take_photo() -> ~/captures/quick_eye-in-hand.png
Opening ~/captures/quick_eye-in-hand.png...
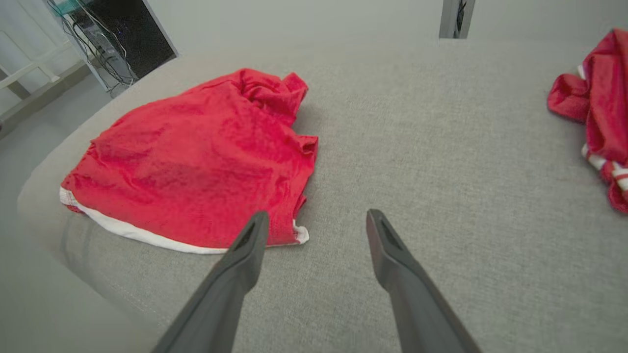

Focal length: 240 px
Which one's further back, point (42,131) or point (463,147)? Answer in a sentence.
Out of point (42,131) and point (463,147), the one further from the camera is point (42,131).

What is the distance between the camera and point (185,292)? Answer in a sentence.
Point (185,292) sits 201 millimetres from the camera.

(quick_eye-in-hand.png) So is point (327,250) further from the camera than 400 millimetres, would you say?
No.

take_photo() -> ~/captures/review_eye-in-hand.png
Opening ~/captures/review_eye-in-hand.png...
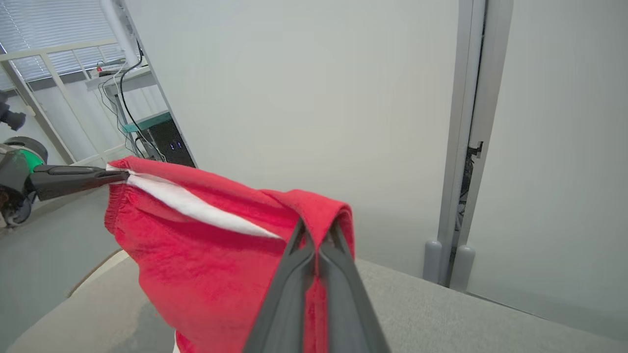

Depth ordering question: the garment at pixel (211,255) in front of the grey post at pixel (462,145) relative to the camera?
Yes.

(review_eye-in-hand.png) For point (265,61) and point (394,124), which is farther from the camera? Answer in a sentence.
Checking point (265,61) against point (394,124), the farther from the camera turns out to be point (265,61).

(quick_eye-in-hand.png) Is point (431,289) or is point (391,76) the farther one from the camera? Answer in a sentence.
Comparing point (391,76) and point (431,289), the more distant object is point (391,76).

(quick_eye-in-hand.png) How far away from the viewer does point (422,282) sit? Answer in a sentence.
Looking through the camera, point (422,282) is about 71 millimetres away.

